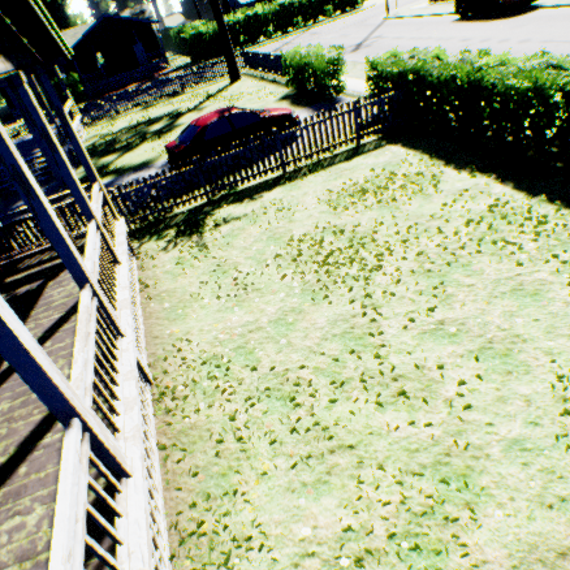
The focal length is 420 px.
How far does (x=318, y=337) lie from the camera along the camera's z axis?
6.74 meters

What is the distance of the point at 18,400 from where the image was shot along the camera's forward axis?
5.47 metres

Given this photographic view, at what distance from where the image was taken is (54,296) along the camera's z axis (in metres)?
7.82

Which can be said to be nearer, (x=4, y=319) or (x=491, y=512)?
(x=4, y=319)

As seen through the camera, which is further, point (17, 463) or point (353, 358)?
point (353, 358)

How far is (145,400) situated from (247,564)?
3097 millimetres

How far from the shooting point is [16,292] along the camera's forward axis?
8.36m

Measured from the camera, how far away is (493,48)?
63.4 ft

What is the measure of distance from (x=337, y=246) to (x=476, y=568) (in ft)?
20.4

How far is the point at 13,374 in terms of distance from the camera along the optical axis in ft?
19.7

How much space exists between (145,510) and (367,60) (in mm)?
15259

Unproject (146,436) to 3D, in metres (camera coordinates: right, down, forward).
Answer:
(-2.03, 2.22, 5.76)

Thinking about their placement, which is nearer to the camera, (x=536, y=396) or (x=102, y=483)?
(x=102, y=483)

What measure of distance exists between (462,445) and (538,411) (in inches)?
38.6

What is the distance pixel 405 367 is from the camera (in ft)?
19.2

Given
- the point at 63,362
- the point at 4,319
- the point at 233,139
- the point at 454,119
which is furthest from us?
the point at 233,139

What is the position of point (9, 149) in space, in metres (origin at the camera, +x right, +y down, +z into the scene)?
(-3.03, -1.48, 4.49)

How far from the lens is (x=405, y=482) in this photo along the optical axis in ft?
14.8

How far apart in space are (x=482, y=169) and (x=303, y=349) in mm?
6711

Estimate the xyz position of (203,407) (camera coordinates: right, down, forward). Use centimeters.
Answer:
(-122, 184, 599)

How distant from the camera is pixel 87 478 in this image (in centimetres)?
318

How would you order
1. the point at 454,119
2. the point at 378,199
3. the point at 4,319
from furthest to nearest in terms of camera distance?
the point at 454,119, the point at 378,199, the point at 4,319

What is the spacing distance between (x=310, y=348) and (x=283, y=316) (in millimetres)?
1011
